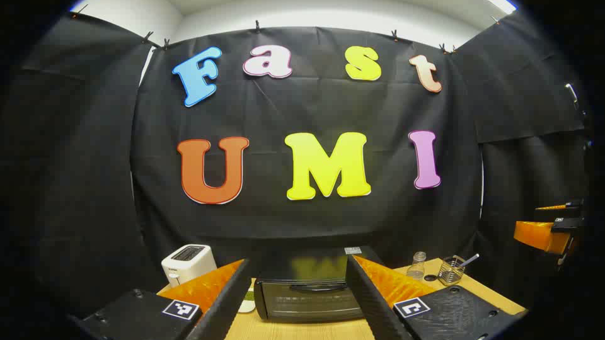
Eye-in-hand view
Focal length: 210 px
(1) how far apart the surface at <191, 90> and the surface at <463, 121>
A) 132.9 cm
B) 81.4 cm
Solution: A
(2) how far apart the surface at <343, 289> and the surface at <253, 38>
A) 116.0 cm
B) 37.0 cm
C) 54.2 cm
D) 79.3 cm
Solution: A
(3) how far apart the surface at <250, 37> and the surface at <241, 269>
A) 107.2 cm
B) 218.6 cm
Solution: A
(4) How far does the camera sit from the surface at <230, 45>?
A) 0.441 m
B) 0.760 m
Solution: B
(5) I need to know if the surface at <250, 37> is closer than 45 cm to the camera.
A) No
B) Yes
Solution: A
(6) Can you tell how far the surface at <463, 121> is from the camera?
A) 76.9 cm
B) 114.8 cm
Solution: A
